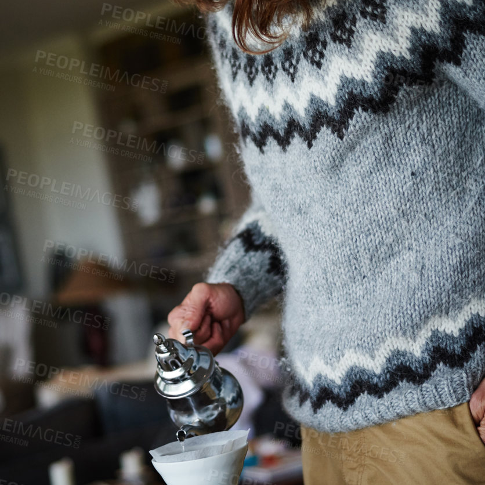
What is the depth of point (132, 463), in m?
2.680
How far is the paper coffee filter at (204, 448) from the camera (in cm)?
89.3
